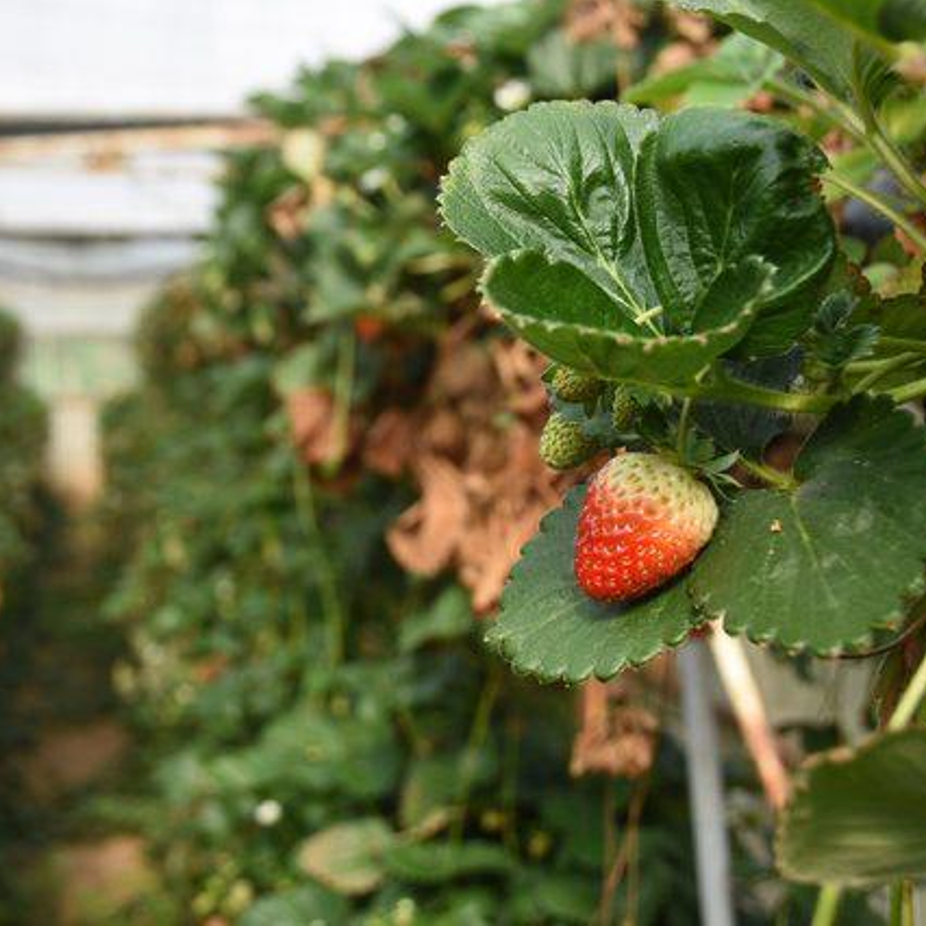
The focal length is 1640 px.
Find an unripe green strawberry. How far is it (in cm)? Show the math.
Position in the image: (640, 527)
Edges: (587, 594), (685, 470)
Span in pixels = √((685 − 587)² + (594 − 470)²) = 158 px
True span ≈ 3.7 cm
Depth = focal length × true span / span in pixels = 1640 × 3.7 / 158 = 38.4 cm
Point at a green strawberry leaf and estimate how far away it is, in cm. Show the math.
Position in the image: (642, 233)
Edges: (442, 207), (833, 255)
Span in pixels = √((833 − 442)² + (255 − 207)²) = 394 px
True span ≈ 9.1 cm
Depth = focal length × true span / span in pixels = 1640 × 9.1 / 394 = 37.9 cm
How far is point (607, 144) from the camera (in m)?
0.392
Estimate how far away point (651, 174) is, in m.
0.383
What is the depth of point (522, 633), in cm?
39.6
